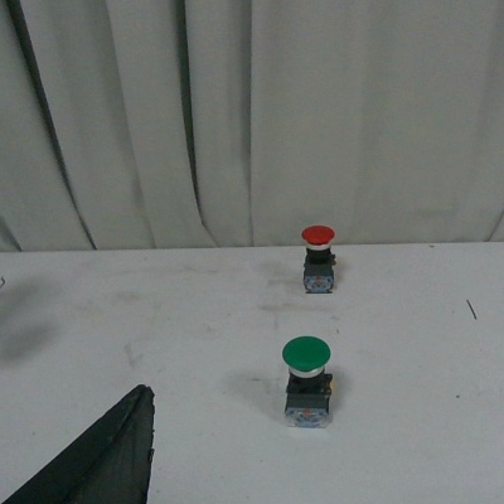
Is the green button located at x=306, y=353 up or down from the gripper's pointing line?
down
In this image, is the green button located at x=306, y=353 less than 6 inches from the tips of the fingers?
no
